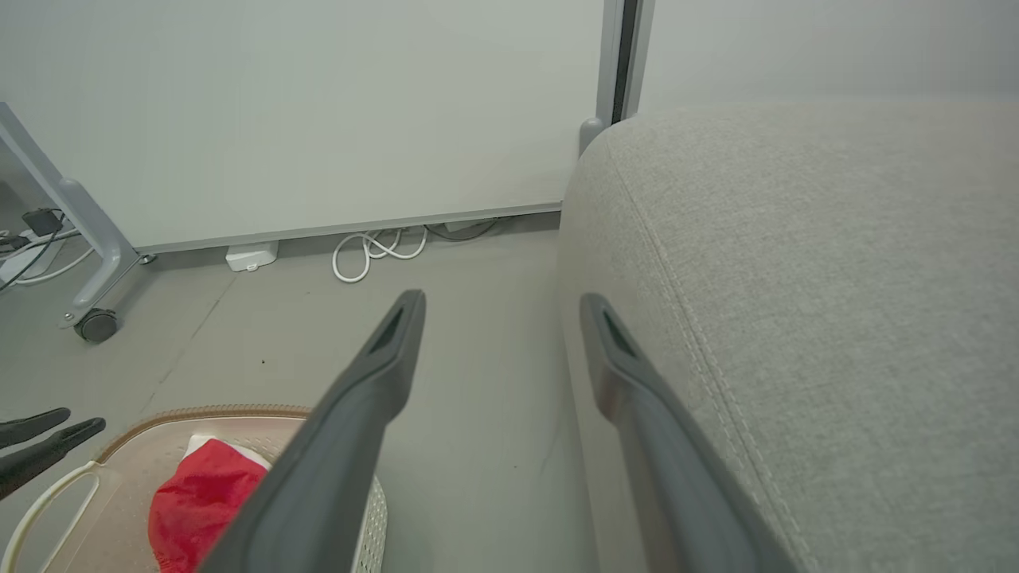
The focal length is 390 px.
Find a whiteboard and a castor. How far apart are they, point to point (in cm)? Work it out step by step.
Whiteboard: at (318, 118), depth ≈ 63.5 cm
Castor: at (95, 325), depth ≈ 68.1 cm
Difference across the image ≈ 57.1 cm
Depth difference = 68.1 − 63.5 = 4.6 cm
Straight-line distance = √(difference across the image² + depth difference²) = √(57.1² + 4.6²) = 57.3 cm
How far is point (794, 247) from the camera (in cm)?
20.8
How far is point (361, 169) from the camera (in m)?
0.703
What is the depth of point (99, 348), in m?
0.686
